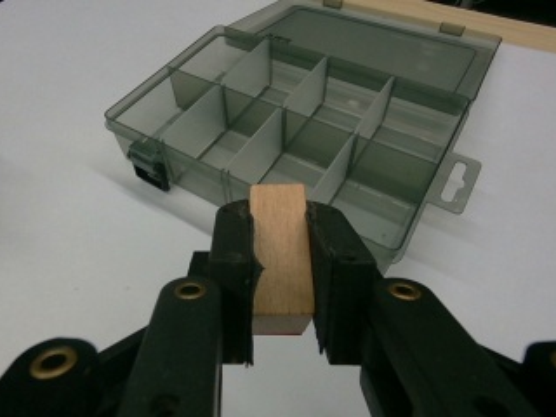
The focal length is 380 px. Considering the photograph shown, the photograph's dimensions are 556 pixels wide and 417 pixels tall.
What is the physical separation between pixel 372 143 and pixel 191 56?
0.155 metres

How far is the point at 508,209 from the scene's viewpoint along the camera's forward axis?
0.244 meters

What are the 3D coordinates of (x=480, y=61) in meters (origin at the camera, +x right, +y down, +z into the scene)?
(0.167, -0.122, 0.329)

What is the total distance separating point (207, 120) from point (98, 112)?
4.35 inches

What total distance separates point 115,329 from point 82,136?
0.537ft

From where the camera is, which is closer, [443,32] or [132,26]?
[443,32]

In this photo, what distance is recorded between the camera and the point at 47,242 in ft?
0.734

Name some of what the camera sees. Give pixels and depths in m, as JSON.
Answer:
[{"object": "open organizer box", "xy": [225, 131], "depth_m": 0.280}, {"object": "little wooden block", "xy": [280, 252], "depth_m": 0.083}]

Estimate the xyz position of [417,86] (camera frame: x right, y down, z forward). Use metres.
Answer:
(0.090, -0.079, 0.253)

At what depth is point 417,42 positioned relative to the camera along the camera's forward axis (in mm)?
350

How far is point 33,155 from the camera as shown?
0.881 feet

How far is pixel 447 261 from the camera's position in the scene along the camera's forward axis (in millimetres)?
222

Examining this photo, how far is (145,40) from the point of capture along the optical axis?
36.3 cm

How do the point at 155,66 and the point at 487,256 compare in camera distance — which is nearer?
the point at 487,256

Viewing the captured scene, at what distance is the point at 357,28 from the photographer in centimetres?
36.7

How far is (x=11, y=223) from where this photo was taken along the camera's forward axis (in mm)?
232

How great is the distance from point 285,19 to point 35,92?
0.799 feet

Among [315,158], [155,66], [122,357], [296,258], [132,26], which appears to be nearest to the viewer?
[122,357]
